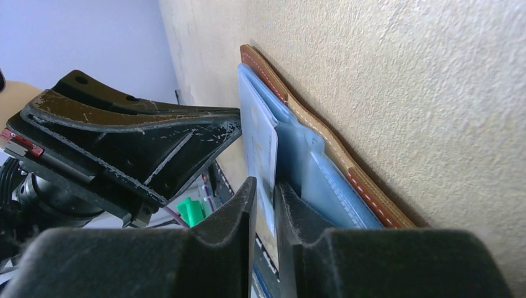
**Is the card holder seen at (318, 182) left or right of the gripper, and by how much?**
right: 2.0 cm

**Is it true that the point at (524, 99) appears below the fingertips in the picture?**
no

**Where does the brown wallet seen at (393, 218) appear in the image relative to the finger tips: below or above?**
below

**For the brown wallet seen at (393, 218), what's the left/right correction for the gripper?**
right: 3.7 cm

